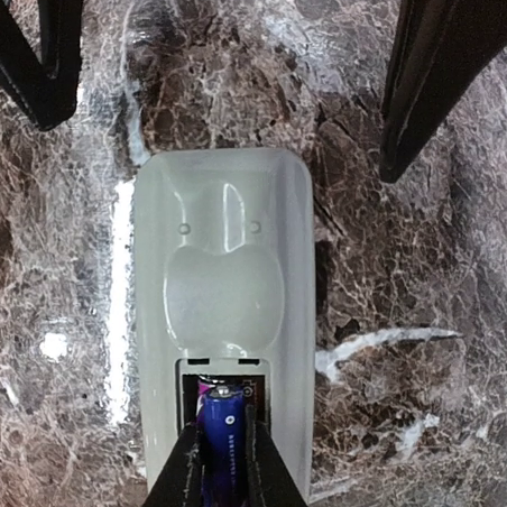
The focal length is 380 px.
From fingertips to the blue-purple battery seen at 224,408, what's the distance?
Around 1.5 cm, I'd say.

